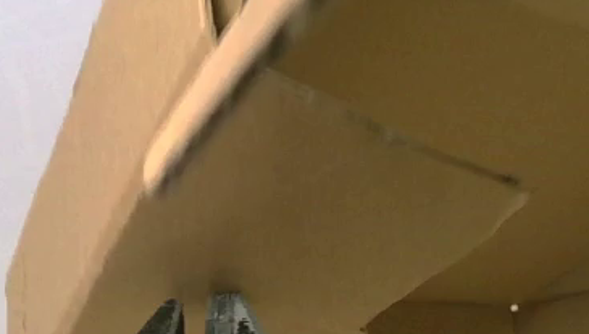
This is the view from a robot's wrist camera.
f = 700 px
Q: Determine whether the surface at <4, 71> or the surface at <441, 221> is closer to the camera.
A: surface at <441, 221>
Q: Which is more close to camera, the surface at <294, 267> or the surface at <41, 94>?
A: surface at <294, 267>
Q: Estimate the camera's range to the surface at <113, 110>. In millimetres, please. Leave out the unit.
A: 155
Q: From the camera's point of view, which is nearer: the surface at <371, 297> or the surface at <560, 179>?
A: surface at <371, 297>
